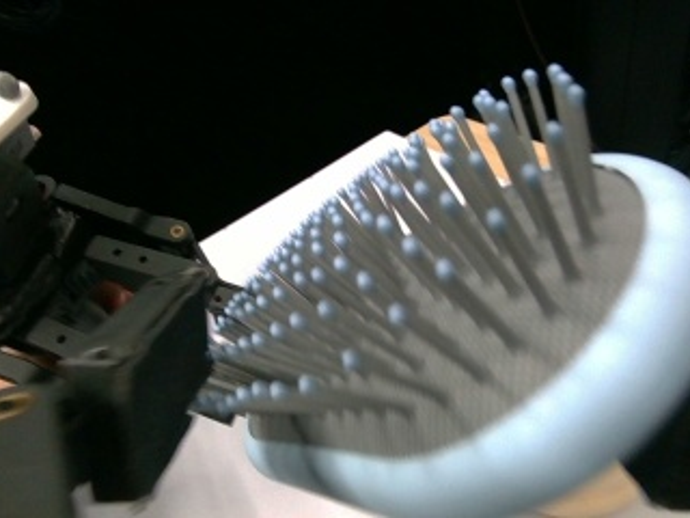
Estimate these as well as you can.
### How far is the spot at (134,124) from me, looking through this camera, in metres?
0.915 m.

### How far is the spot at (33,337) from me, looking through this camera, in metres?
0.151 m.

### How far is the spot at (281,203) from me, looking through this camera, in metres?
0.558 m.

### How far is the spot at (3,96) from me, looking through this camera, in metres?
0.120 m.

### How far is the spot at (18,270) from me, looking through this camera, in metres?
0.153 m.

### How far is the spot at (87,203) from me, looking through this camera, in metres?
0.169 m.

